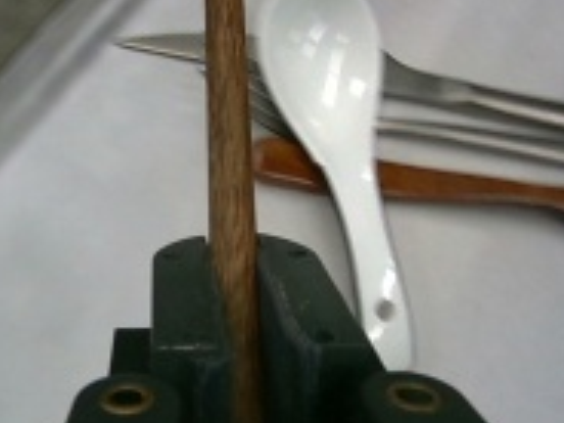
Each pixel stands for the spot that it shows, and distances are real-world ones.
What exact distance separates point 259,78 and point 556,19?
12.8 centimetres

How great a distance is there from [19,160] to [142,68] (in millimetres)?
56

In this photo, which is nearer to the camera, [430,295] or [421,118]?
[430,295]

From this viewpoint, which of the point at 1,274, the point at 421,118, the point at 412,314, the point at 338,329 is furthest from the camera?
the point at 421,118

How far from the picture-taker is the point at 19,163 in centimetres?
21.1

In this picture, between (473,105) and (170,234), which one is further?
(473,105)

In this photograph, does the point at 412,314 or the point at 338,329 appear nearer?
the point at 338,329

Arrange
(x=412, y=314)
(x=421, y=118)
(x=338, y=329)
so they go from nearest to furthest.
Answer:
(x=338, y=329)
(x=412, y=314)
(x=421, y=118)

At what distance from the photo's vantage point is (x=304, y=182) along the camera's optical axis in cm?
22.3

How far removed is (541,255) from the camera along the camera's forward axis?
0.775ft

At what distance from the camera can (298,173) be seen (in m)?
0.223

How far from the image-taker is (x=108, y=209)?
211 millimetres

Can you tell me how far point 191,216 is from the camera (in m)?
0.216

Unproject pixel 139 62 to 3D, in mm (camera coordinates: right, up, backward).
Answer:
(-52, 53, -237)

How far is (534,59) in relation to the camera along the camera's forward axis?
0.273 meters

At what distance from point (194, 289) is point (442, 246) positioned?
0.500 ft

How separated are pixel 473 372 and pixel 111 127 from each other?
0.462ft

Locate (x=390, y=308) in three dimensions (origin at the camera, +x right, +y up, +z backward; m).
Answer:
(0.031, -0.029, -0.204)

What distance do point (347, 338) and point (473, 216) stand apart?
16.7 cm

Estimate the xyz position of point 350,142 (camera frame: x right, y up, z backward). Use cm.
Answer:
(2.1, 2.2, -22.3)

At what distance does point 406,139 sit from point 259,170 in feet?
0.185

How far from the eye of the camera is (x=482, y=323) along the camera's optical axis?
0.221 m

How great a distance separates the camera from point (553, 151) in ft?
0.823
